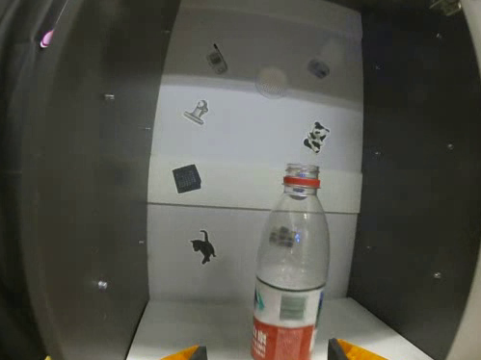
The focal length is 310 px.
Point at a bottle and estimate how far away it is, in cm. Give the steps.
Pixel: (292, 258)
Opposite edges: (257, 274), (326, 281)
Apparent size = √((326 - 257)² + (281 - 274)²) = 69 px
Actual size ≈ 5.3 cm
Distance = focal length × actual size / apparent size = 310 × 5.3 / 69 = 23.8 cm
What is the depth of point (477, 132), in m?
0.255
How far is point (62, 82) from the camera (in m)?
0.133
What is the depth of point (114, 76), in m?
0.218
